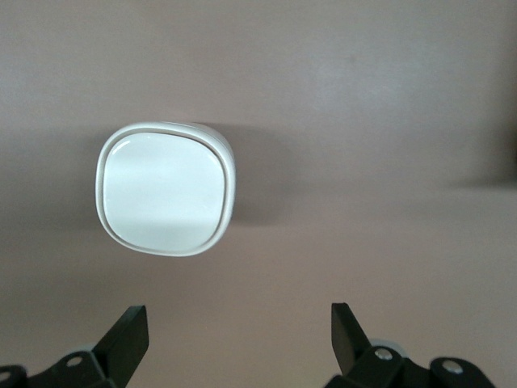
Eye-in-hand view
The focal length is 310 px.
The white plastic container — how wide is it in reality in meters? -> 0.131 meters
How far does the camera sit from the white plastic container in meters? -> 0.295 meters
